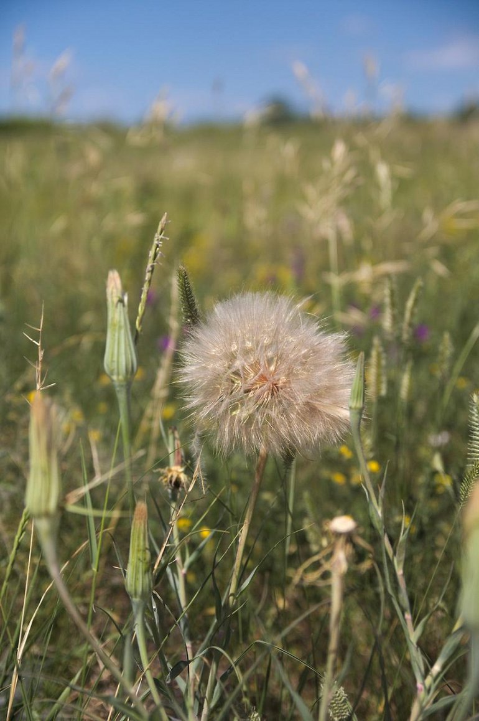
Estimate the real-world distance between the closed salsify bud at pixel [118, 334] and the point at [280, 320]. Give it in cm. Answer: approx. 9.9 cm
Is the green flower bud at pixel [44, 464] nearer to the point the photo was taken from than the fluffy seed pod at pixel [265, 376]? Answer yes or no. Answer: yes
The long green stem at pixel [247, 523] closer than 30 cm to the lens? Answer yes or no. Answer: no
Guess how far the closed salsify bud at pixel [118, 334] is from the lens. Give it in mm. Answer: approx. 401 mm
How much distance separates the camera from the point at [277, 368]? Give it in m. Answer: approx. 0.444 m
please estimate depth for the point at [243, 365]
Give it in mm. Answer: approx. 445 mm
